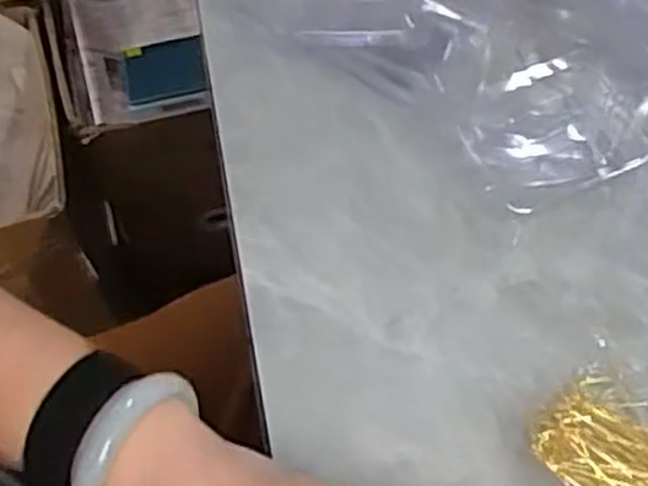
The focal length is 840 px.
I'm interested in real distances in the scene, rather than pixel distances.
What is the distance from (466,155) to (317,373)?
133mm

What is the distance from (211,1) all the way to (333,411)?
0.828 feet

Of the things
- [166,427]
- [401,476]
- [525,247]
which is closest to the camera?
[166,427]

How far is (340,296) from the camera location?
383 mm

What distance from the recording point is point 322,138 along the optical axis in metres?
0.42

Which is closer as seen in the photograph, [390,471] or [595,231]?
[390,471]

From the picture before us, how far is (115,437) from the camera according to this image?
307 mm

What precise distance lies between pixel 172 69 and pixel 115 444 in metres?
0.64

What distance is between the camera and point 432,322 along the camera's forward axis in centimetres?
37.8

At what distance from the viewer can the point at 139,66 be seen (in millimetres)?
907

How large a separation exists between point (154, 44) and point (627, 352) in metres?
0.69

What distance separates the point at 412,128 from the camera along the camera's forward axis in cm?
41.9

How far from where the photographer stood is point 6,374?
0.34 metres

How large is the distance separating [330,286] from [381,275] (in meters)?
0.02

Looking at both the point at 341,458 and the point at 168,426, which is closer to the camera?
the point at 168,426

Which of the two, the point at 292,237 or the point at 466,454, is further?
the point at 292,237

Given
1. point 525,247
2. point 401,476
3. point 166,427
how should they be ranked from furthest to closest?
point 525,247
point 401,476
point 166,427

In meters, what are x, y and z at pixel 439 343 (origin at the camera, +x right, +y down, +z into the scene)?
(0.051, 0.044, 0.374)

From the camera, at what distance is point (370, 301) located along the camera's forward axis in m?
0.38

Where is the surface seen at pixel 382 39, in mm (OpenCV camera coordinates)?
(29, -101, 416)

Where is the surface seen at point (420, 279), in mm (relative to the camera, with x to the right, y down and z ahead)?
(44, 16, 386)

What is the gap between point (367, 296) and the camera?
1.252ft

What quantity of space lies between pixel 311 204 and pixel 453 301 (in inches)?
3.24
